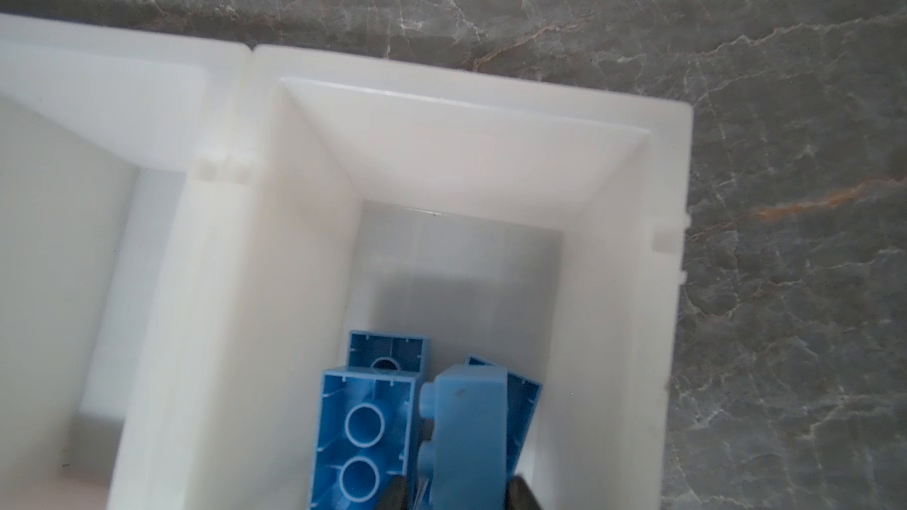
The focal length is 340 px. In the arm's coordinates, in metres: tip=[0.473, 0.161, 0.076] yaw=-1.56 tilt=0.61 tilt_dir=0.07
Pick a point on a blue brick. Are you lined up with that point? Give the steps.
Blue brick: pixel (466, 456)
Spot straight below the gripper: (455, 490)
Error right in the picture ≈ 0.003 m
Error up in the picture ≈ 0.013 m
Picture right, in the arm's axes = (cos(yaw), sin(yaw)) = (cos(-1.56), sin(-1.56)) = (0.011, -1.000)
Picture up, in the arm's axes = (-sin(yaw), cos(yaw)) = (1.000, 0.011)
Move = error right × picture right + error up × picture up = 0.003 × (0.011, -1.000) + 0.013 × (1.000, 0.011) = (0.013, -0.003) m
New position = tip + move = (0.473, 0.161) + (0.013, -0.003) = (0.486, 0.158) m
Length of the move = √(0.013² + (-0.003)²) = 0.013 m
Lined up (within 0.02 m)? 0.013 < 0.02, so yes
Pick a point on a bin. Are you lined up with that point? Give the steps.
Bin: pixel (466, 119)
Spot straight below the gripper: (455, 490)
Error right in the picture ≈ 0.003 m
Error up in the picture ≈ 0.099 m
Picture right, in the arm's axes = (cos(yaw), sin(yaw)) = (cos(-1.56), sin(-1.56)) = (0.011, -1.000)
Picture up, in the arm's axes = (-sin(yaw), cos(yaw)) = (1.000, 0.011)
Move = error right × picture right + error up × picture up = 0.003 × (0.011, -1.000) + 0.099 × (1.000, 0.011) = (0.099, -0.002) m
New position = tip + move = (0.473, 0.161) + (0.099, -0.002) = (0.572, 0.159) m
Length of the move = √(0.099² + (-0.002)²) = 0.099 m
Lined up (within 0.02 m)? 0.099 ≥ 0.02, so no
